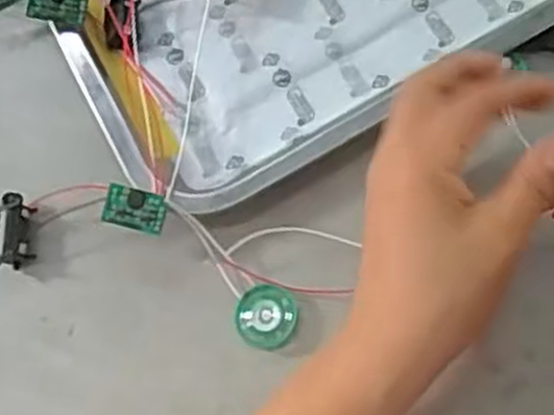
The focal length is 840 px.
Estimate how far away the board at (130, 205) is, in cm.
38.8
